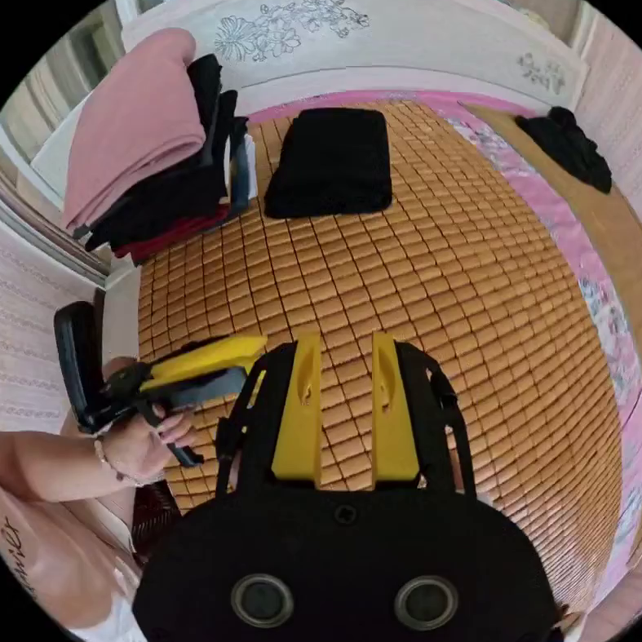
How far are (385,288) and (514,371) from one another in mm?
230

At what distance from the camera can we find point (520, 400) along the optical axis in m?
0.235

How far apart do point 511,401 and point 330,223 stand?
39.0cm

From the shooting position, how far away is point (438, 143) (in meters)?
0.409

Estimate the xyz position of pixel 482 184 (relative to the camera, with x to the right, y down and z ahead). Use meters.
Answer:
(0.331, -0.299, 0.358)

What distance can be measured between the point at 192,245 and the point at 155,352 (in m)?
0.200

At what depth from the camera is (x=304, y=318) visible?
1.026 ft

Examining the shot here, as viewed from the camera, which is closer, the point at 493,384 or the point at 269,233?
the point at 493,384

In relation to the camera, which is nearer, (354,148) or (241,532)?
(241,532)

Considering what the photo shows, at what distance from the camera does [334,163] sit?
1.045 ft

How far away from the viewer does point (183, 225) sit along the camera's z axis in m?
0.339

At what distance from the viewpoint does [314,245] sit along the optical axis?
0.347m

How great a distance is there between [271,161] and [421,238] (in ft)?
1.159

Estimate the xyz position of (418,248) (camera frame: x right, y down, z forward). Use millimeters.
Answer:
(149, -115, 324)

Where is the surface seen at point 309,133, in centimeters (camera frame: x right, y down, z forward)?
(-3.2, -35.4, 35.2)

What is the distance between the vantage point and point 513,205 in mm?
335

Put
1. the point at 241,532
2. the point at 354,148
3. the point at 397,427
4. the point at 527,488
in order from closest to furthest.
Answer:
the point at 241,532, the point at 397,427, the point at 527,488, the point at 354,148

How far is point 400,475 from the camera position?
0.052 m

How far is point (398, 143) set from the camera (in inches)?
16.28

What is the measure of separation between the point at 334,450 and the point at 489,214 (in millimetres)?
482

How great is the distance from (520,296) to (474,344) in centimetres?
13.2

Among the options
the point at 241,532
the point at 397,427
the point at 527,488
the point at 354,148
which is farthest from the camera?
the point at 354,148
